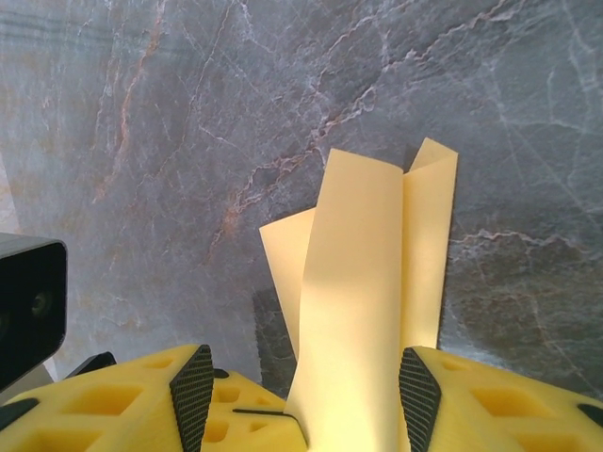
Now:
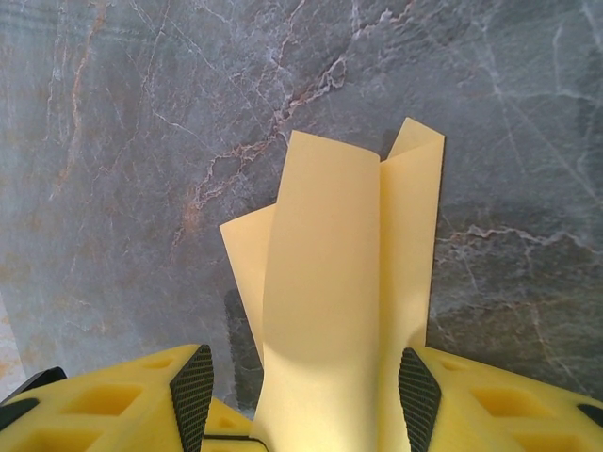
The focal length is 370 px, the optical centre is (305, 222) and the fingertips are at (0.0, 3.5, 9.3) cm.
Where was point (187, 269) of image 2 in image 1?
[224, 267]
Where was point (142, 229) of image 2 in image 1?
[183, 230]
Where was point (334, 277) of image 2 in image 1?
[363, 272]
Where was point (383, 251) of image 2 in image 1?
[405, 251]
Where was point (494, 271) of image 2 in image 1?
[500, 268]
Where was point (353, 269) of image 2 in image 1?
[380, 265]
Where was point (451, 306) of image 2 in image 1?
[464, 298]
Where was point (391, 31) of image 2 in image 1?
[415, 67]
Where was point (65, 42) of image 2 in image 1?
[118, 63]
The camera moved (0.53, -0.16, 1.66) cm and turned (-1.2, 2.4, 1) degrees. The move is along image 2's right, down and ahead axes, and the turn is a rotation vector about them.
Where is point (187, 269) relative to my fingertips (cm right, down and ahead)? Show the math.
In image 1: (224, 267)
Lens distortion: small
Without the rotation = (224, 267) rotated by (1.2, -2.4, -1) degrees = (209, 261)
Parallax in x = 209 - 187 = 22 px
Pixels from centre = 209 - 305 = -96 px
Depth = (focal length · move right - pixels from centre · move ahead) / parallax = (370 · 0.53 - (-96) · 1.66) / 22 = (196.1 - (-159.36)) / 22 = 355.46 / 22 = 16.2 cm
Right of the camera = (x - centre x) · depth / focal length = (187 - 305) · 16.2 / 370 = -5.2 cm
Down from the camera = (y - centre y) · depth / focal length = (269 - 222) · 16.2 / 370 = 2.1 cm
From the fingertips = (right, down, depth) - fingertips = (-5.2, 2.1, 16.2) - (0.0, 3.5, 9.3) = (-5.2, -1.4, 6.9) cm
Between the fingers? no
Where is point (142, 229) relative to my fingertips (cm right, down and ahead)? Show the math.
In image 1: (183, 230)
Lens distortion: small
Without the rotation = (183, 230) rotated by (1.2, -2.4, -1) degrees = (166, 225)
Parallax in x = 166 - 142 = 24 px
Pixels from centre = 166 - 305 = -139 px
Depth = (focal length · move right - pixels from centre · move ahead) / parallax = (370 · 0.53 - (-139) · 1.66) / 24 = (196.1 - (-230.74)) / 24 = 426.84 / 24 = 17.8 cm
Right of the camera = (x - centre x) · depth / focal length = (142 - 305) · 17.8 / 370 = -7.8 cm
Down from the camera = (y - centre y) · depth / focal length = (229 - 222) · 17.8 / 370 = 0.3 cm
From the fingertips = (right, down, depth) - fingertips = (-7.8, 0.3, 17.8) - (0.0, 3.5, 9.3) = (-7.8, -3.2, 8.5) cm
Between the fingers? no
